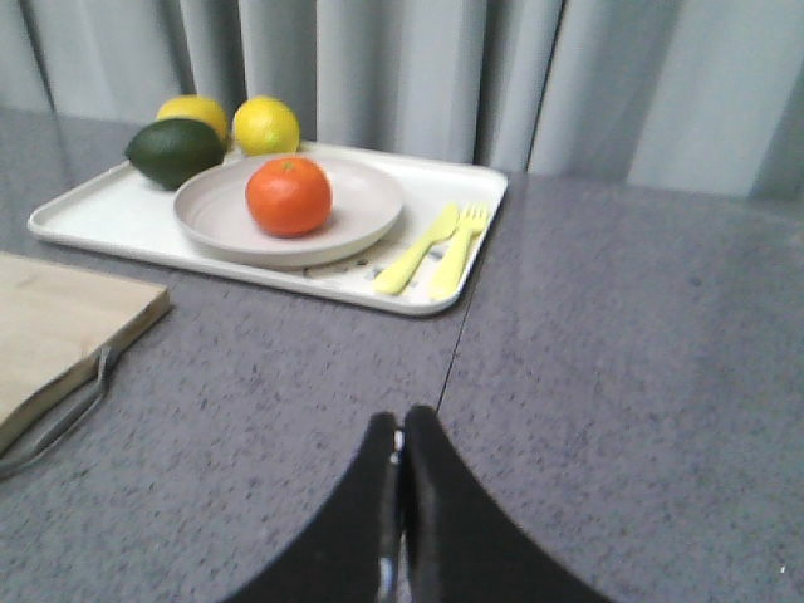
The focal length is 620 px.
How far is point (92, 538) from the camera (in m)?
0.288
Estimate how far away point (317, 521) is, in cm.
7.7
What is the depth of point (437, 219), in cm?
56.2
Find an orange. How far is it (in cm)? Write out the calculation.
Position in the image: (289, 194)
Edges: (246, 196), (331, 196)
Apparent span = 331 - 246 = 85 px
True span: about 6.8 cm
Depth = focal length * true span / apparent span = 620 * 6.8 / 85 = 49.6 cm
